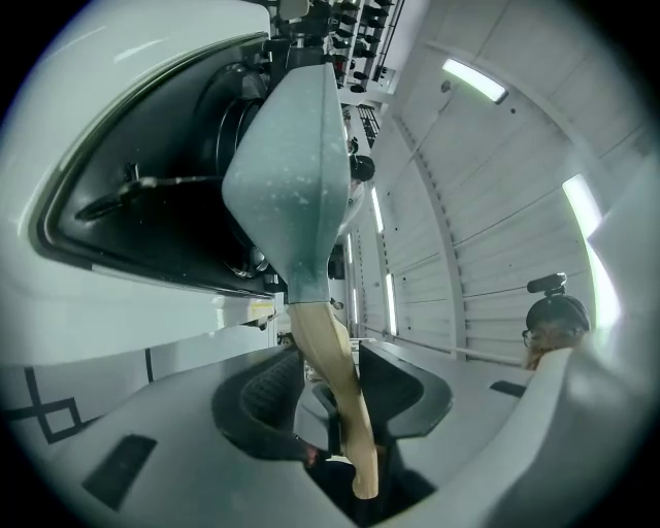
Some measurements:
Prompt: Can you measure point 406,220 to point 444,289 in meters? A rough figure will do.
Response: 1.7 m.

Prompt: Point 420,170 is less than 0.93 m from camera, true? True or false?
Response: False.

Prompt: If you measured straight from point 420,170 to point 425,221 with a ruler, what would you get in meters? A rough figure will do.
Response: 0.9 m.

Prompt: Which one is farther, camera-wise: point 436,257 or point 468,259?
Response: Point 436,257.

